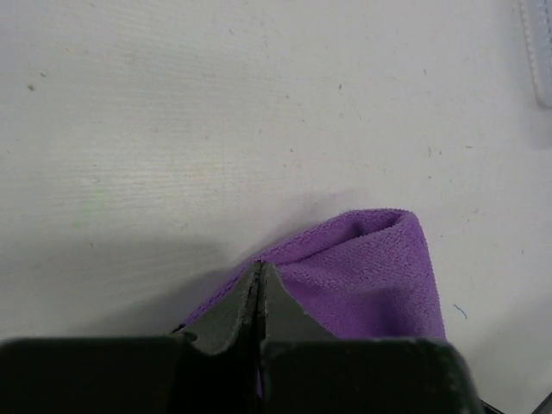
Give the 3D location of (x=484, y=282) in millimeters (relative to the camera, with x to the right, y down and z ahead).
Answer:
(184, 66, 301)

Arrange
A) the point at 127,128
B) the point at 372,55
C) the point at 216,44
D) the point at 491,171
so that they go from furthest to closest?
the point at 491,171 > the point at 372,55 > the point at 216,44 > the point at 127,128

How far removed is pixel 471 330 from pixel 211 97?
0.279m

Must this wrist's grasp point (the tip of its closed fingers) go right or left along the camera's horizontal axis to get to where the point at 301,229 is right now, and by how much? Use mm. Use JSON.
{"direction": "right", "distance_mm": 19}

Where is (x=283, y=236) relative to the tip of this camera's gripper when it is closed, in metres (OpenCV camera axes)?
(0.009, -0.010, 0.034)

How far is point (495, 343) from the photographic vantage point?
0.306 m

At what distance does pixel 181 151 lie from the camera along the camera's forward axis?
0.154m

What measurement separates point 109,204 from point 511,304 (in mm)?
369

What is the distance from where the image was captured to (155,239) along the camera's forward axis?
14.5 centimetres

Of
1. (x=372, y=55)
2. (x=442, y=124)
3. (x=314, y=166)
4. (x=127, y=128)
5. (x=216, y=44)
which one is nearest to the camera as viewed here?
(x=127, y=128)

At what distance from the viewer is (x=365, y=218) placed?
0.173 m

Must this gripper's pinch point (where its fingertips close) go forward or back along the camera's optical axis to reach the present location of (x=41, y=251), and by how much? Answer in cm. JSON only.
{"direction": "back", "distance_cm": 2.6}

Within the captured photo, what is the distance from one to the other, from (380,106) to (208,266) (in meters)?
0.163

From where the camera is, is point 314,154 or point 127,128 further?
point 314,154

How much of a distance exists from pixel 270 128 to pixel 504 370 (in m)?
0.321

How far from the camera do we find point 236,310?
0.090 m

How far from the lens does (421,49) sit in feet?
0.878

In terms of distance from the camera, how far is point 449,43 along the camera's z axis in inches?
11.55

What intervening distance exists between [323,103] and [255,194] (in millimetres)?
75

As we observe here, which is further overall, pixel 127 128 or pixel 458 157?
pixel 458 157

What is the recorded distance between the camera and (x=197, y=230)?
15.5cm

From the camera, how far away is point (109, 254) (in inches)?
5.28

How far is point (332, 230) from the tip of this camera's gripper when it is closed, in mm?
42

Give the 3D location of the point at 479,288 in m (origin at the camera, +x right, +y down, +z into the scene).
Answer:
(0.177, 0.070, 0.297)

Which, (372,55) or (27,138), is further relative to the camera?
(372,55)

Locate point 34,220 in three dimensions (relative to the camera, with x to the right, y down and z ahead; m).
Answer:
(-0.090, 0.004, 0.121)

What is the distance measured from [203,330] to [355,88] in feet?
0.635
